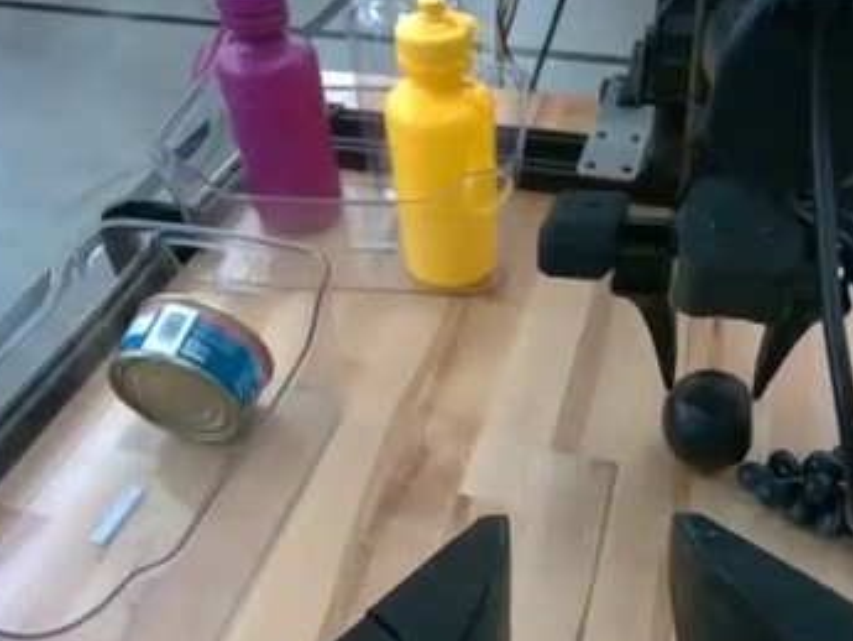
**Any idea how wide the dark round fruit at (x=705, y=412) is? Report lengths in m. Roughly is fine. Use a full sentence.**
In reality, the dark round fruit at (x=705, y=412) is 0.05 m wide.

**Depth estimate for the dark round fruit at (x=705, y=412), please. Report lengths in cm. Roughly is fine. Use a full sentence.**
From where the picture was taken, the dark round fruit at (x=705, y=412) is about 45 cm away.

